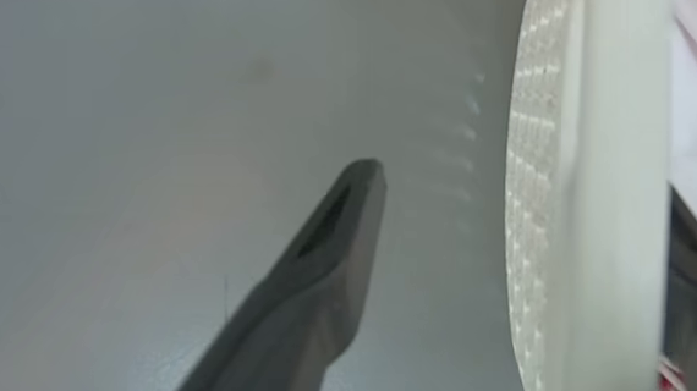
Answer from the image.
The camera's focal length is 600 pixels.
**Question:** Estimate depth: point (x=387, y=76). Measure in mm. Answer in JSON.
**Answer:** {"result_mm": 233}

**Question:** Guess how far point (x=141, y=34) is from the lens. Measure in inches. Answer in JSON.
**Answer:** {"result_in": 9.8}

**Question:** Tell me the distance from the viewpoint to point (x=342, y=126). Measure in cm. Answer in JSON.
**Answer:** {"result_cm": 24.1}

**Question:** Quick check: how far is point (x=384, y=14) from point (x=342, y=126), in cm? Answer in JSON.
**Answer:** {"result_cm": 4.7}

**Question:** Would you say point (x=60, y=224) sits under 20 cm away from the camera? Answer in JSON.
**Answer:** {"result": false}

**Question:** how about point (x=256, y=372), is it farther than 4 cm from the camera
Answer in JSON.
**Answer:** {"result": true}

